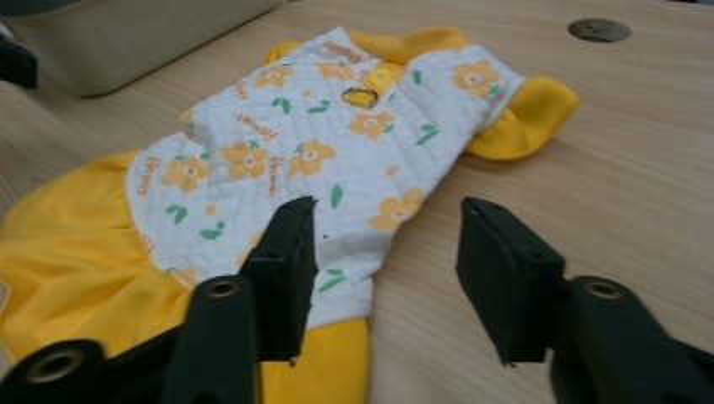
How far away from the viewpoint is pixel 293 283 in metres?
0.073

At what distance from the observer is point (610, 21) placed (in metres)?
0.329

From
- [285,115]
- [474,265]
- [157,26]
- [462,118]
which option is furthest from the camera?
[157,26]

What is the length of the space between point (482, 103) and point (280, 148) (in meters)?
0.121

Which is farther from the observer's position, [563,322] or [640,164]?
[640,164]

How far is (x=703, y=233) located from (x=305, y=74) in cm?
24.7

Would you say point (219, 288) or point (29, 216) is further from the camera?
point (29, 216)

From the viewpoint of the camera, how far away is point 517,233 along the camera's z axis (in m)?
0.078

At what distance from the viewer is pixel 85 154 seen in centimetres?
27.3

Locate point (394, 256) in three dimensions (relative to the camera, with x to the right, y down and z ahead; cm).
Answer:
(1.9, 2.8, 18.5)

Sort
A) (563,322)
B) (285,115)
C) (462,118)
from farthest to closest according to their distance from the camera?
(285,115)
(462,118)
(563,322)

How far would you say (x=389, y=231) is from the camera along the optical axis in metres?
0.168

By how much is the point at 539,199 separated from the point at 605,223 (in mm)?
33

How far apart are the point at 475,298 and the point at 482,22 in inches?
13.45

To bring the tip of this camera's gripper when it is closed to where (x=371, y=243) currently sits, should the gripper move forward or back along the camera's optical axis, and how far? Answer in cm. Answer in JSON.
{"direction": "forward", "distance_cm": 5.6}

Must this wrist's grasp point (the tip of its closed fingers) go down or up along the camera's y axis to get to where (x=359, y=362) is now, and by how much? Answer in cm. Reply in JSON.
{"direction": "down", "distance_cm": 5.7}

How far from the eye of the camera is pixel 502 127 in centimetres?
21.2

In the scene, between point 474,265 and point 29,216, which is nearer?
point 474,265

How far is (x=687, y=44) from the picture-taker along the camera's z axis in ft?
0.950

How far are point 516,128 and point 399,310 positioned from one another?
12.6cm

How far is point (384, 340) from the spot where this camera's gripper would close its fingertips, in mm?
69

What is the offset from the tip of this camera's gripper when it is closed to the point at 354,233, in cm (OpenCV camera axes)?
(-1.0, 0.8, 5.6)

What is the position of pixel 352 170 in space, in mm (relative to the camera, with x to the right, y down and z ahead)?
(-2, -16, 196)

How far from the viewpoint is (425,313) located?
16.3 cm

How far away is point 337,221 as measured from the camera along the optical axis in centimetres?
17.4

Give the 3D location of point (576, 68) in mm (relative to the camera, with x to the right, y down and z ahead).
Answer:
(172, -104, 284)

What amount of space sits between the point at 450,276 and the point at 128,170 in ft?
0.696
